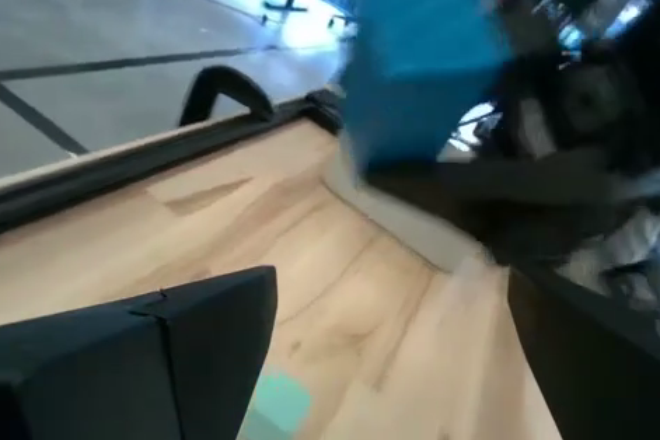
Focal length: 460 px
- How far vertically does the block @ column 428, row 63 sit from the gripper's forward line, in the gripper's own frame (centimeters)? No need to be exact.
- You need 5 cm up.
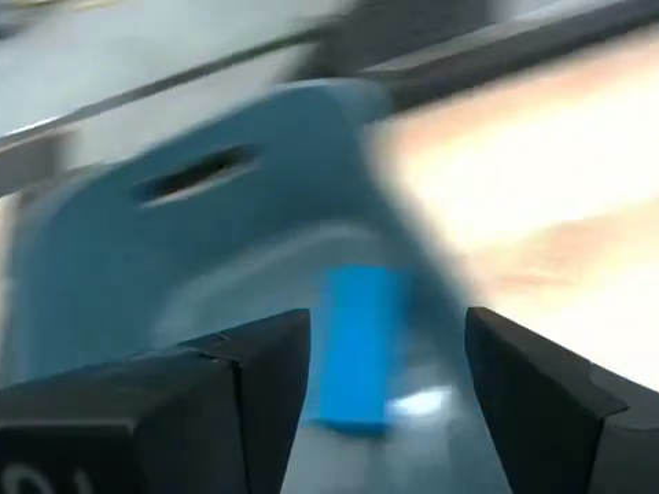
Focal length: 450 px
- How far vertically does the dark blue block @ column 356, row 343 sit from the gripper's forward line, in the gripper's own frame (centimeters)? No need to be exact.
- You need 4 cm down.
